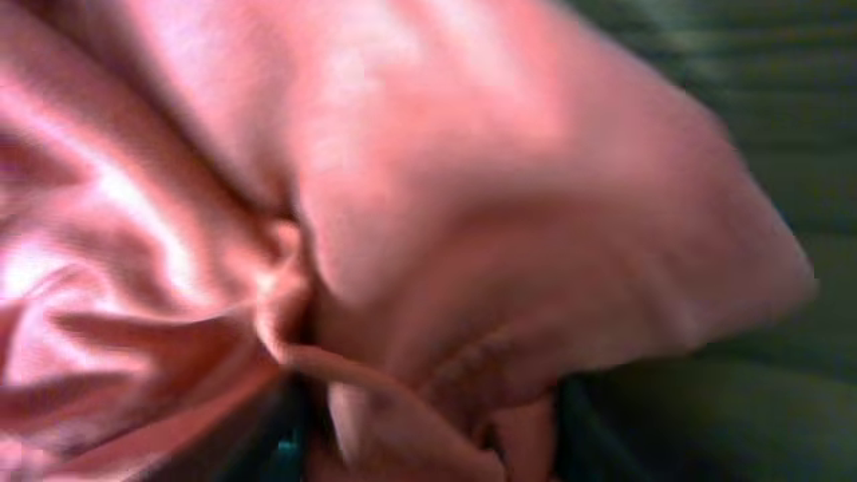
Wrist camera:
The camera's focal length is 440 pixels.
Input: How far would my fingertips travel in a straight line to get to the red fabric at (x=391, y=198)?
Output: 1.7 inches.
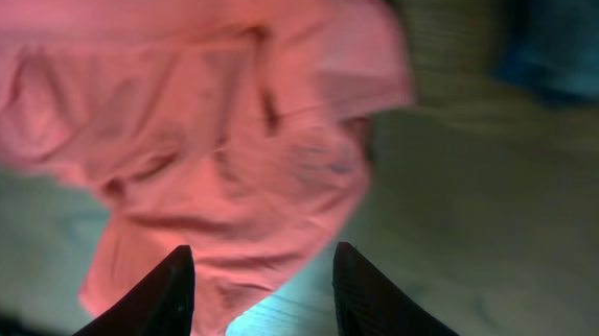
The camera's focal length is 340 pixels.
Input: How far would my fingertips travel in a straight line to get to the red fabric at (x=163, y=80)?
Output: 12.7 inches.
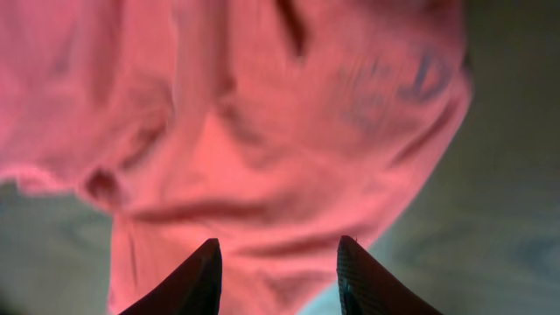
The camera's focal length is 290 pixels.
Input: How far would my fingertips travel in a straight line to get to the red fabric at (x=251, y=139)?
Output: 5.4 inches.
